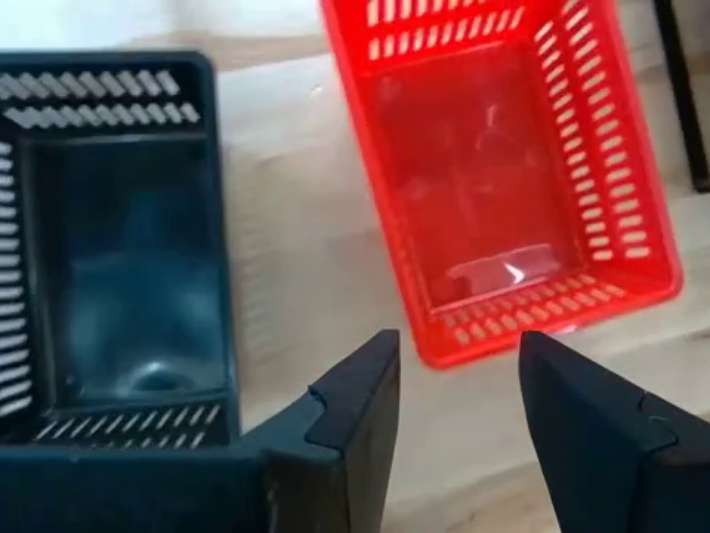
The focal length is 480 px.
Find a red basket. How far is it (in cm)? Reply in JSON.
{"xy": [499, 165], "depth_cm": 24.3}
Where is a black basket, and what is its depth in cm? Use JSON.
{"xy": [90, 245], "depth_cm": 22.2}
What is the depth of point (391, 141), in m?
0.237
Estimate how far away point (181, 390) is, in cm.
22.7
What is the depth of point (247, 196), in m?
0.230
